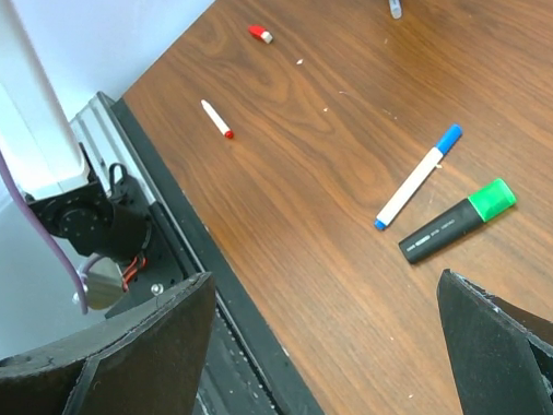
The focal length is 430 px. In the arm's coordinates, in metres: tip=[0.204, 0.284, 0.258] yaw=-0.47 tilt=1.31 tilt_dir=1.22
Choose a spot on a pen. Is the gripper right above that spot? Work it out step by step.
Pen: at (399, 200)
Going straight down, the gripper lands at: (442, 358)
Gap right in the image ≈ -0.024 m
Gap up in the image ≈ 0.145 m
Image right, in the arm's axes = (cos(yaw), sin(yaw)) = (cos(-0.47), sin(-0.47)) = (0.892, -0.453)
Image up, in the arm's axes = (-sin(yaw), cos(yaw)) = (0.453, 0.892)
Move = gap right × image right + gap up × image up = -0.024 × (0.892, -0.453) + 0.145 × (0.453, 0.892) = (0.044, 0.140) m
Target = tip + move = (0.204, 0.284) + (0.044, 0.140) = (0.248, 0.424) m
Distance to move = √(0.044² + 0.140²) = 0.147 m
Lined up (within 0.02 m)? 0.147 ≥ 0.02, so no
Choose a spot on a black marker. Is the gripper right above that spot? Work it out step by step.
Black marker: at (496, 198)
Going straight down, the gripper lands at: (442, 358)
Gap right in the image ≈ 0.062 m
Gap up in the image ≈ 0.126 m
Image right, in the arm's axes = (cos(yaw), sin(yaw)) = (cos(-0.47), sin(-0.47)) = (0.892, -0.453)
Image up, in the arm's axes = (-sin(yaw), cos(yaw)) = (0.453, 0.892)
Move = gap right × image right + gap up × image up = 0.062 × (0.892, -0.453) + 0.126 × (0.453, 0.892) = (0.112, 0.084) m
Target = tip + move = (0.204, 0.284) + (0.112, 0.084) = (0.316, 0.368) m
Distance to move = √(0.112² + 0.084²) = 0.140 m
Lined up (within 0.02 m)? 0.140 ≥ 0.02, so no
